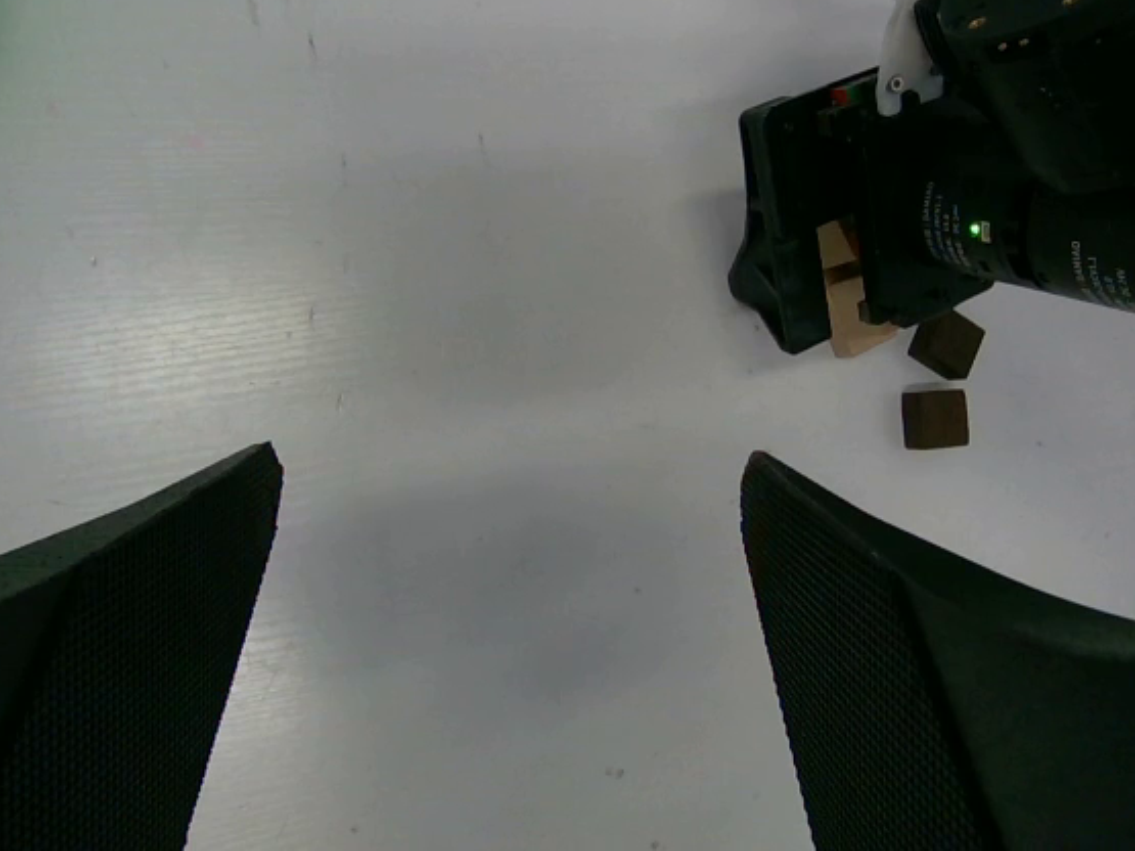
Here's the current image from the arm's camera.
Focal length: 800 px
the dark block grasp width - 3.3 cm
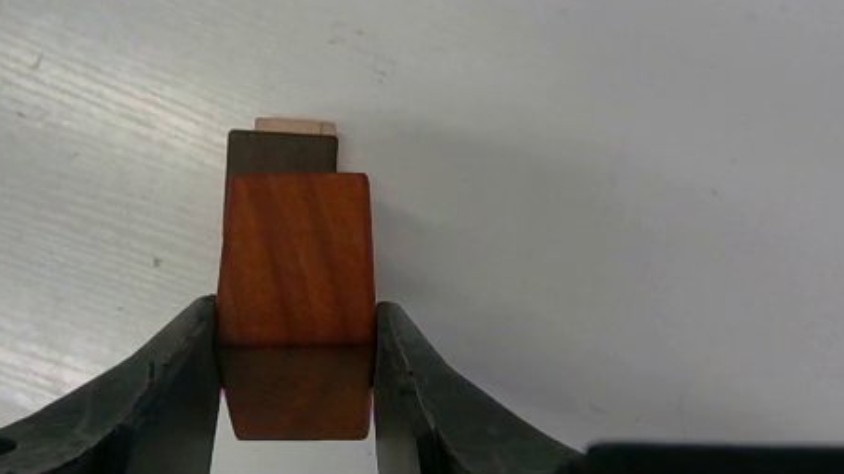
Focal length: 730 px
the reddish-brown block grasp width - 2.9 cm
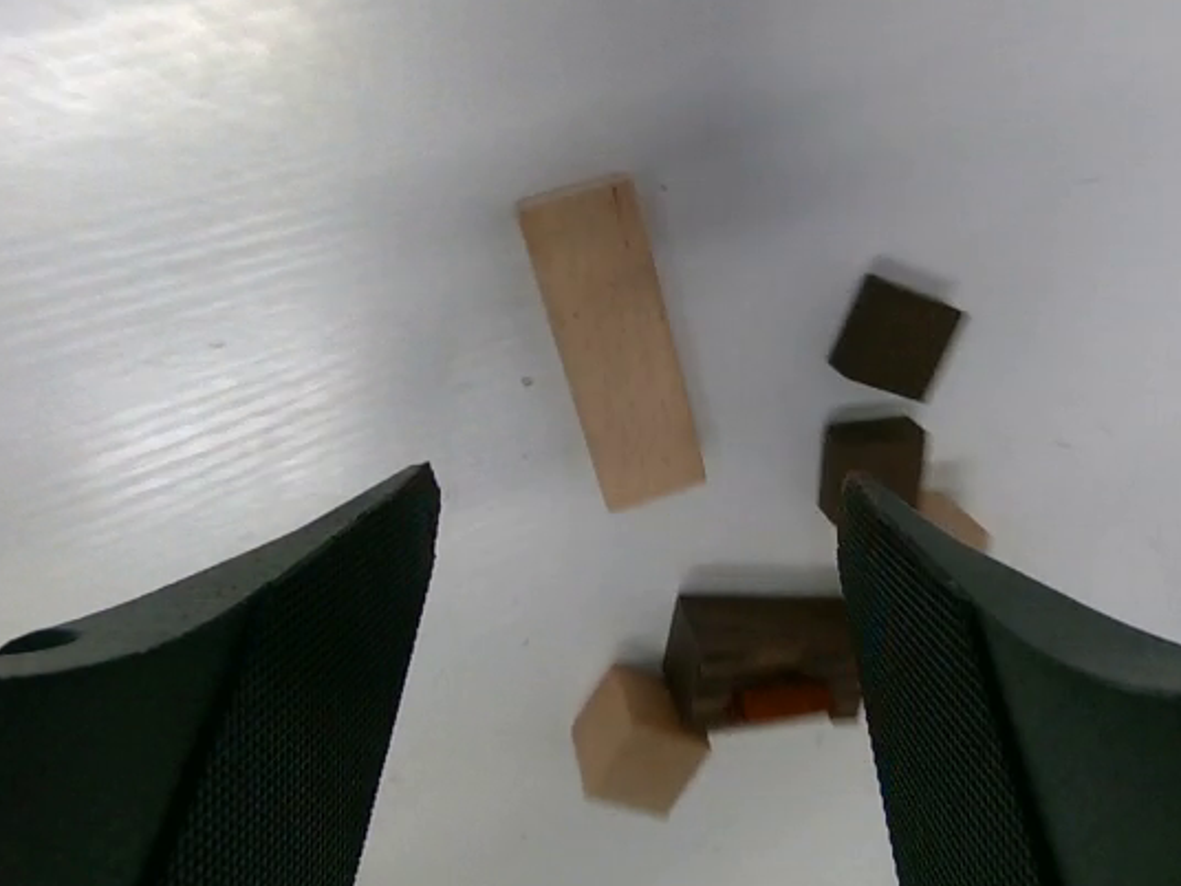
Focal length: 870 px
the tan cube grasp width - 4.1 cm
